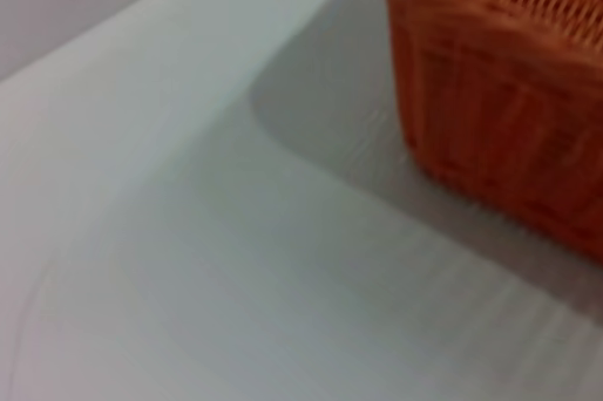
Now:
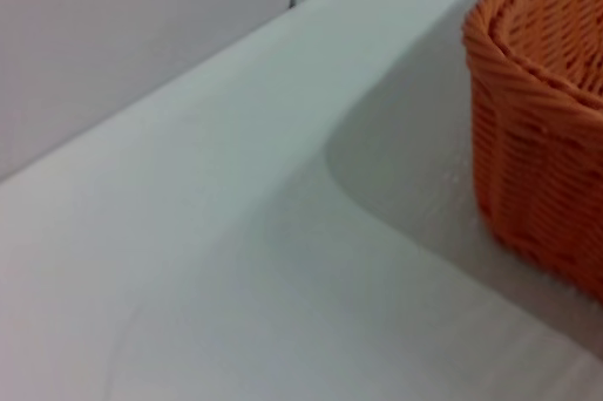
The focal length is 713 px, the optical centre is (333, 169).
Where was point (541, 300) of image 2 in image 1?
[470, 229]
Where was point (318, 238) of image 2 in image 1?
[242, 178]
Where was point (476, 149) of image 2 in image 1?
[397, 77]
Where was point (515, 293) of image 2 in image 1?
[444, 223]
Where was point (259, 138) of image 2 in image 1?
[179, 82]
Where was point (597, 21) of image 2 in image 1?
out of view
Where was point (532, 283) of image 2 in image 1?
[460, 212]
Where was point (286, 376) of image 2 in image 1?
[209, 314]
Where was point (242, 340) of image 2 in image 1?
[162, 281]
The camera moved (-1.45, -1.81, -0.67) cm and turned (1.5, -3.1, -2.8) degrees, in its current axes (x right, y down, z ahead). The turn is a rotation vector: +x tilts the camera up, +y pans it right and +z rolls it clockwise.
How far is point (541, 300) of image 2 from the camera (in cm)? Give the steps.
Same point in image 1: (470, 229)
Lens distortion: small
Without the rotation = (470, 229) rotated by (-1.5, 3.1, 2.8) degrees = (507, 256)
Shift in y = 256 - 300 = -44 px
Pixels from centre = 256 - 169 = 87 px
Depth = (focal length * move down - pixels from centre * move ahead) / shift = (713 * (-1.81) - 87 * (-0.67)) / (-44) = (-1290.53 - (-58.29)) / (-44) = -1232.24 / (-44) = 28.0 cm
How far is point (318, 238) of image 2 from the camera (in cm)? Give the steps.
Same point in image 1: (242, 178)
Lens distortion: small
Without the rotation = (242, 178) rotated by (-1.5, 3.1, 2.8) degrees = (280, 193)
Shift in y = 193 - 238 = -45 px
Pixels from centre = 193 - 169 = 24 px
Depth = (focal length * move down - pixels from centre * move ahead) / shift = (713 * (-1.81) - 24 * (-0.67)) / (-45) = (-1290.53 - (-16.08)) / (-45) = -1274.45 / (-45) = 28.3 cm
